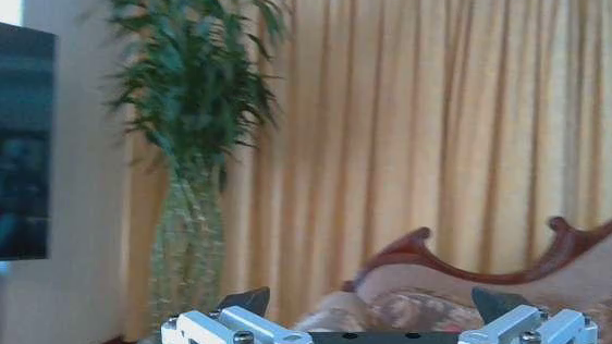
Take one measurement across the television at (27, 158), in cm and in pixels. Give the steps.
Real span ~ 94.4 cm
Endpoints: (27, 28), (27, 258)
Apparent span = 258 - 28 = 230 px
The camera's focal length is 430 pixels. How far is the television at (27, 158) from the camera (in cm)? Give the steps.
Distance from the camera = focal length * real span / apparent span = 430 * 94.4 / 230 = 176.5 cm
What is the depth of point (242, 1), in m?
2.408
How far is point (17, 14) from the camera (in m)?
1.883
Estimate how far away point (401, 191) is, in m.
2.429
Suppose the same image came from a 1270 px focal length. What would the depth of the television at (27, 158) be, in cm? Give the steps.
Distance from the camera = focal length * real span / apparent span = 1270 * 94.4 / 230 = 521.3 cm
